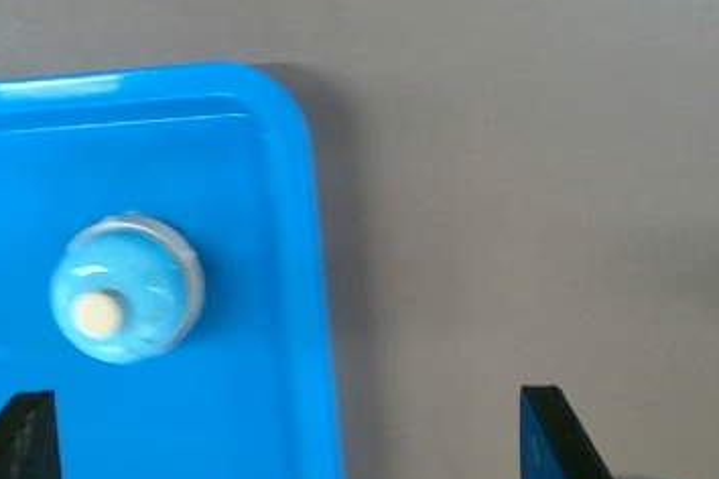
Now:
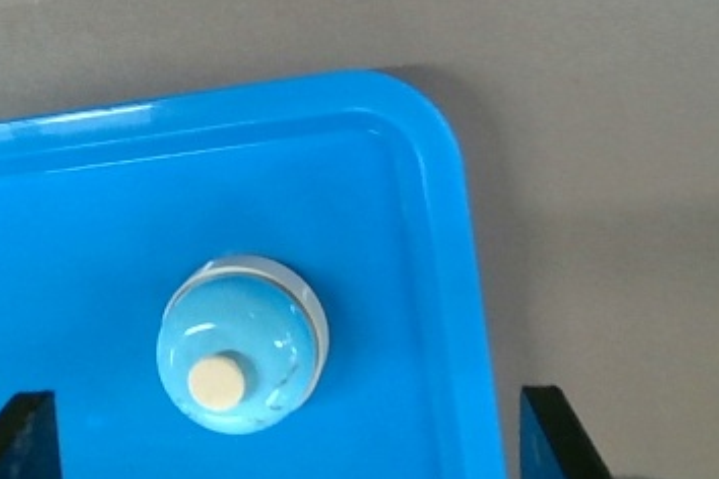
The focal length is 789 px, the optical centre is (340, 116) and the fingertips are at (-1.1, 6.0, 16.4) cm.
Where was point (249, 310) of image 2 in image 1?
[133, 259]
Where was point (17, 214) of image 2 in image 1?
out of view
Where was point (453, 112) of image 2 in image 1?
[310, 105]
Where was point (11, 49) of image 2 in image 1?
out of view
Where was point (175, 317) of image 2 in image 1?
[70, 259]
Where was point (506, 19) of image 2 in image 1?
[362, 31]
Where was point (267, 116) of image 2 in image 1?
[154, 96]
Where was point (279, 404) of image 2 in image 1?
[150, 338]
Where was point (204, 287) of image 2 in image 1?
[99, 237]
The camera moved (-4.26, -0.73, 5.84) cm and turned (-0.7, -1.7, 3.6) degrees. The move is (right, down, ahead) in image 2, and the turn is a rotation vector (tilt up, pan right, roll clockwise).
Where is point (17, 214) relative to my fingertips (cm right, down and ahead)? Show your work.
Match in image 1: out of view, so can't triangulate
Depth ≈ 31.7 cm
Right of the camera = (x - centre x) · depth / focal length = (17 - 340) · 31.7 / 789 = -13.0 cm
Down from the camera = (y - centre y) · depth / focal length = (214 - 116) · 31.7 / 789 = 3.9 cm
From the fingertips = (right, down, depth) - fingertips = (-13.0, 3.9, 31.7) - (-1.1, 6.0, 16.4) = (-11.9, -2.1, 15.3) cm
Would the fingertips close on that exact spot? no
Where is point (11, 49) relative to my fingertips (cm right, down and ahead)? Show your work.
Match in image 1: out of view, so can't triangulate
Depth ≈ 30.8 cm
Right of the camera = (x - centre x) · depth / focal length = (11 - 340) · 30.8 / 789 = -12.8 cm
Down from the camera = (y - centre y) · depth / focal length = (49 - 116) · 30.8 / 789 = -2.6 cm
From the fingertips = (right, down, depth) - fingertips = (-12.8, -2.6, 30.8) - (-1.1, 6.0, 16.4) = (-11.7, -8.6, 14.4) cm
Would the fingertips close on that exact spot? no
